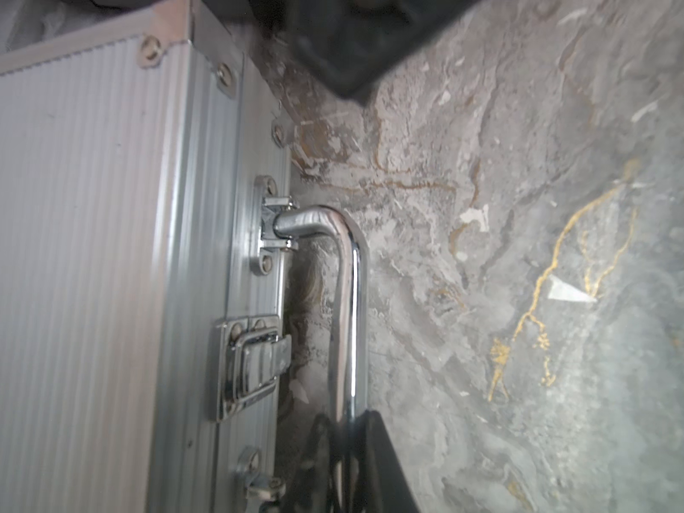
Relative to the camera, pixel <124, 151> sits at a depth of 3.6 in.
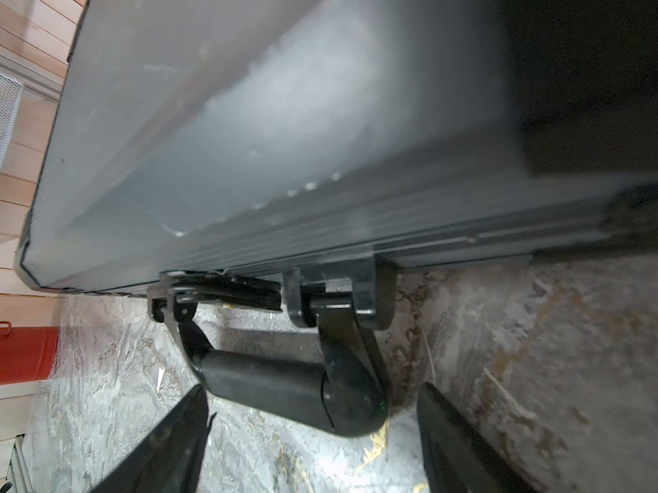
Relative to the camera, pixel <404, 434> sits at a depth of 4.4 in.
